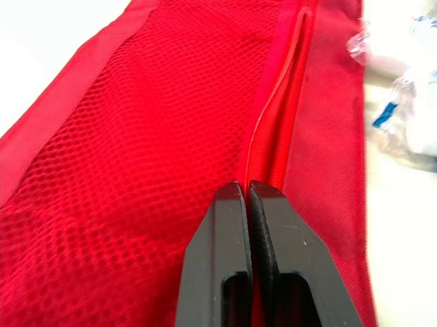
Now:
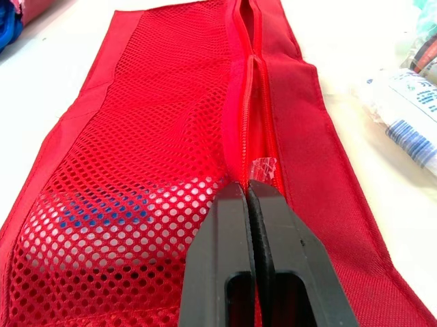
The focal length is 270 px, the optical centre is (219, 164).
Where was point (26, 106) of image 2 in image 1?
[61, 10]
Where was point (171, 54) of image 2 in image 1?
out of view
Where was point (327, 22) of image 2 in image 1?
out of view
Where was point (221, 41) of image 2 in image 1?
out of view
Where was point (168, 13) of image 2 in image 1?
out of view
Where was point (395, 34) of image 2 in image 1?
out of view
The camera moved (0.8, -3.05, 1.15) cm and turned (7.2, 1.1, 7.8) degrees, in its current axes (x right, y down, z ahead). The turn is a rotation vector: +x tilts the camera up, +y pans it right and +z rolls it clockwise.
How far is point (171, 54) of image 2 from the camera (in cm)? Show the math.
Same point in image 1: out of view, so can't triangulate
Depth ≈ 19.0 cm
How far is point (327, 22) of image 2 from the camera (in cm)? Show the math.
Same point in image 1: out of view, so can't triangulate
Depth ≈ 21.5 cm
